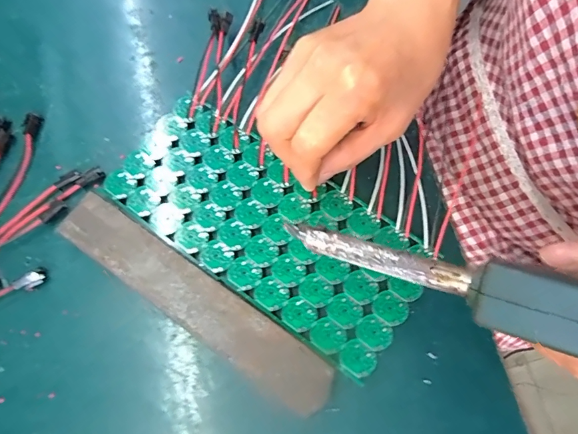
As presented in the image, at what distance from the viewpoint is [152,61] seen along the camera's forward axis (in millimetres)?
323

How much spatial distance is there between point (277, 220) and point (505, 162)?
17.8 cm

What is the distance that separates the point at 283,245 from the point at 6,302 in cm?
18.7

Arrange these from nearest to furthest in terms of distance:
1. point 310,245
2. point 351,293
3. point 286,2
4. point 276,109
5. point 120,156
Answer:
point 310,245, point 276,109, point 351,293, point 120,156, point 286,2

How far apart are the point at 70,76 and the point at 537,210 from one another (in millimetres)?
375

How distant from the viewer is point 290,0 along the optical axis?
336mm

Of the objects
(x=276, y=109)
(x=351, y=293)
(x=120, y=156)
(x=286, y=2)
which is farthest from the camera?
(x=286, y=2)

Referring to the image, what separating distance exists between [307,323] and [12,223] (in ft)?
0.712

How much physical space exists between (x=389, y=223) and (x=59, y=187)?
9.18 inches

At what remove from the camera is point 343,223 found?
275mm

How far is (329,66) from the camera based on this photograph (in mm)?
209

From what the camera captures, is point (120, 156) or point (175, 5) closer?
point (120, 156)

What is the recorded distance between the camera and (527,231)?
1.030ft

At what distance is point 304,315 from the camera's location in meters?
0.256

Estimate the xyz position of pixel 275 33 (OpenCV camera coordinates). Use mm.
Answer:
(-11, -146, 324)

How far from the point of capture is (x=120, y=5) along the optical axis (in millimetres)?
340

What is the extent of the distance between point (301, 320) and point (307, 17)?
24.0 centimetres

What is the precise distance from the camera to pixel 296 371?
24.0 centimetres

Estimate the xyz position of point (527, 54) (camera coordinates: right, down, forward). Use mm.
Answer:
(134, -91, 229)

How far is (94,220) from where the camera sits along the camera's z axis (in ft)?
0.887

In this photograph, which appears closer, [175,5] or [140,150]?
[140,150]

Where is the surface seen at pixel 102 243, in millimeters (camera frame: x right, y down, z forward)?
(-121, 17, 265)

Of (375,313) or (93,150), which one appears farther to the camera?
(93,150)
